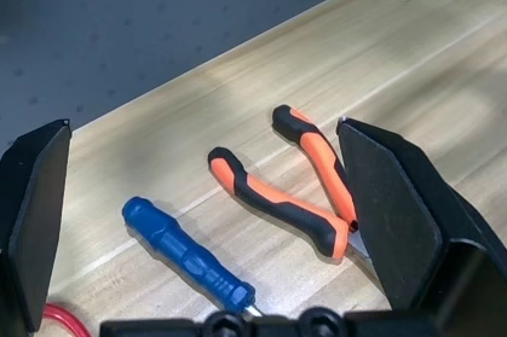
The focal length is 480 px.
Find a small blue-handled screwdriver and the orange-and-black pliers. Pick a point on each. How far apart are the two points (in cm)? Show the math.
Small blue-handled screwdriver: pixel (156, 225), depth ≈ 26.1 cm
Orange-and-black pliers: pixel (330, 231), depth ≈ 25.5 cm
Gap in the image plane ≈ 9.4 cm
Depth gap = 26.1 - 25.5 = 0.6 cm
Total distance = √(gap in the image plane² + depth gap²) = √(9.4² + 0.6²) = 9.4 cm
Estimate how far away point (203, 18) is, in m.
0.338
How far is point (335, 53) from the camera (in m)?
0.370
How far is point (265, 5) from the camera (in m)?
0.370
